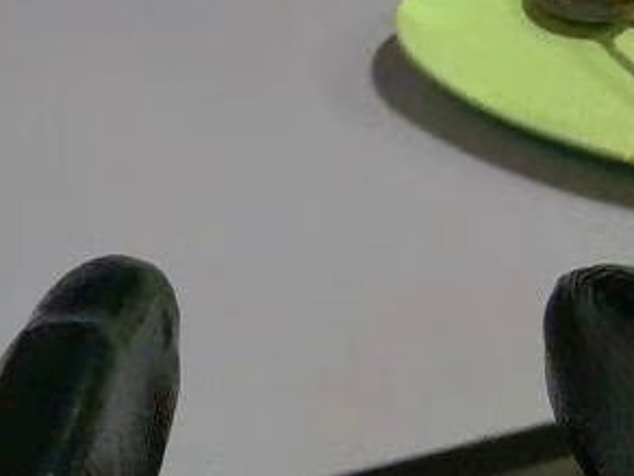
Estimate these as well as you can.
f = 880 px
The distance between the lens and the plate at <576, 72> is 0.30m.
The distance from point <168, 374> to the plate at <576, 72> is 0.23m.
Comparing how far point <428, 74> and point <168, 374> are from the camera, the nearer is point <168, 374>.
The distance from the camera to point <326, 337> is 0.22m.
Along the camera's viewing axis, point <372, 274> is 0.23m out.
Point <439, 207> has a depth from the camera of 0.25m.
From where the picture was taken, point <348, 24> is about 0.35m away.
